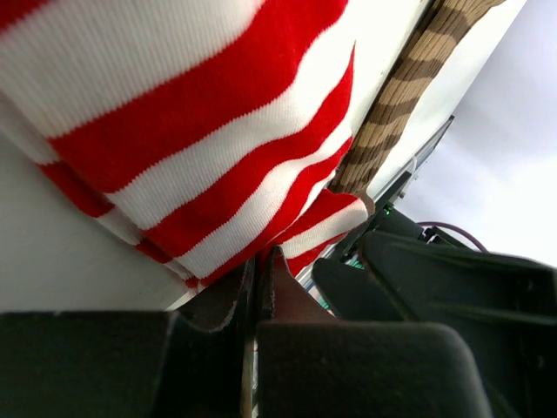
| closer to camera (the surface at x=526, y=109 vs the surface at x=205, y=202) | The surface at x=205, y=202 |
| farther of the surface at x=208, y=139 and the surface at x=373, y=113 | The surface at x=373, y=113 |
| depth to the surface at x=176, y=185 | 76 millimeters |
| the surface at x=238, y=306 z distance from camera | 83 millimeters |
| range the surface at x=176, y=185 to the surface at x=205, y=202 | 12 millimeters |
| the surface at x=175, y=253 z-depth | 91 millimeters |
